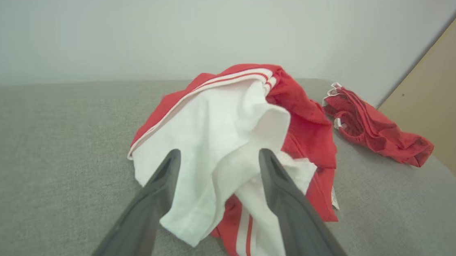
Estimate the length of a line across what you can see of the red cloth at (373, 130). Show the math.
True span ≈ 19.9 cm
Edge pixels: (325, 99), (424, 163)
Span in the image = sqrt((424 - 325)^2 + (163 - 99)^2) = 118 px
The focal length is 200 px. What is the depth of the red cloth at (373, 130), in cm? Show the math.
Distance = focal length * true span / span in the image = 200 * 19.9 / 118 = 33.7 cm
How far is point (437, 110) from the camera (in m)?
0.89
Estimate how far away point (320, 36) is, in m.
0.66
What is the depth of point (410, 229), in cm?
25.0
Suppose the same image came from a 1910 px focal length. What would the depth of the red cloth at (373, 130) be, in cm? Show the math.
Distance = focal length * true span / span in the image = 1910 * 19.9 / 118 = 322.1 cm
